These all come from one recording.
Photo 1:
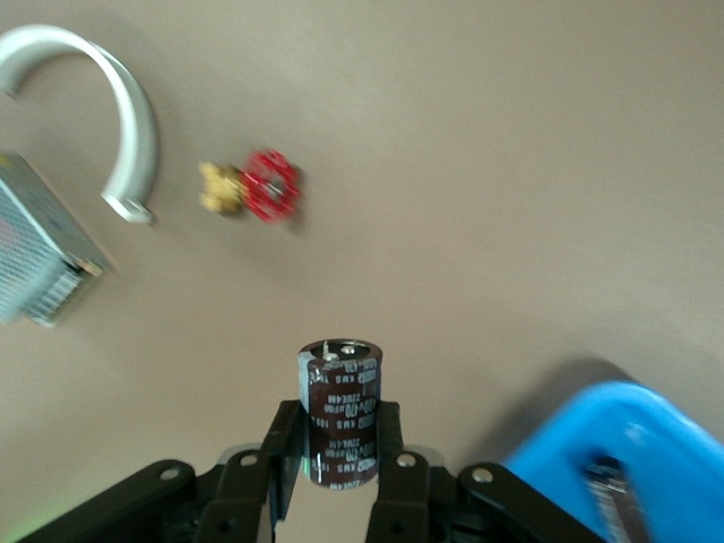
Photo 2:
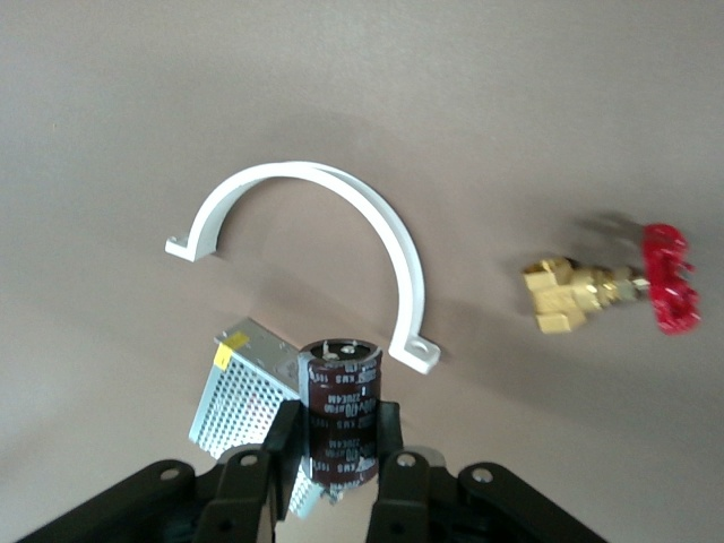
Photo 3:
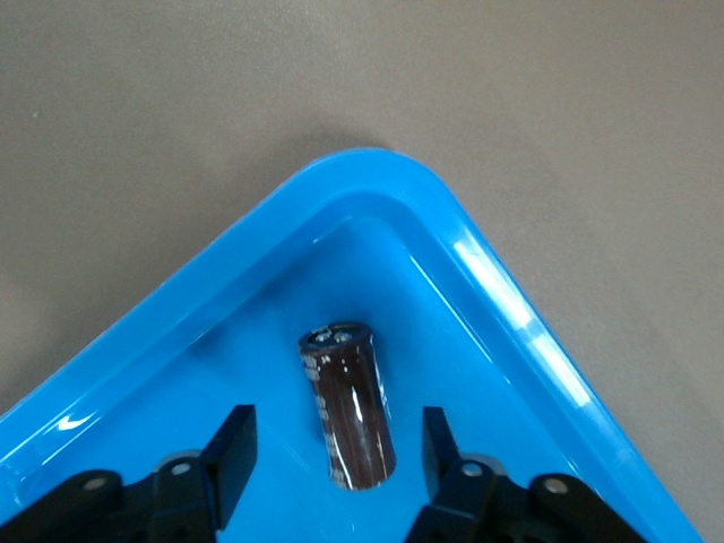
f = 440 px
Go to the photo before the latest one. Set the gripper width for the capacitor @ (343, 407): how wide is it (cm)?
approximately 2.3 centimetres

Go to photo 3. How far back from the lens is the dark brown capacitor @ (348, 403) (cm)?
approximately 16.2 centimetres

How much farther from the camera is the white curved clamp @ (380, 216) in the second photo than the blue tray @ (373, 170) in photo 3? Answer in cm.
10.0 centimetres

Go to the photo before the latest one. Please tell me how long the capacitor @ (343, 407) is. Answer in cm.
approximately 5.2 centimetres

